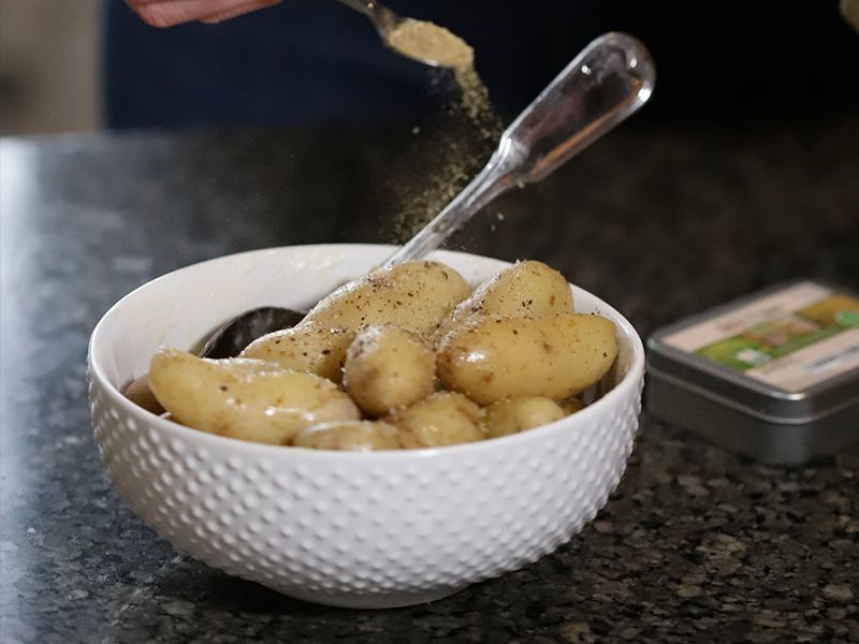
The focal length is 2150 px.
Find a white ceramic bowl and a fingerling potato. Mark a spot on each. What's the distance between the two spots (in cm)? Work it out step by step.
White ceramic bowl: at (347, 494), depth ≈ 69.3 cm
Fingerling potato: at (244, 397), depth ≈ 71.9 cm
Difference in the image plane ≈ 4.7 cm
Depth difference = 71.9 − 69.3 = 2.6 cm
Total distance = √(difference in the image plane² + depth difference²) = √(4.7² + 2.6²) = 5.4 cm
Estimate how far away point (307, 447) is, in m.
0.70
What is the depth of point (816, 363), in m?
0.93
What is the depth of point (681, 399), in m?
0.94
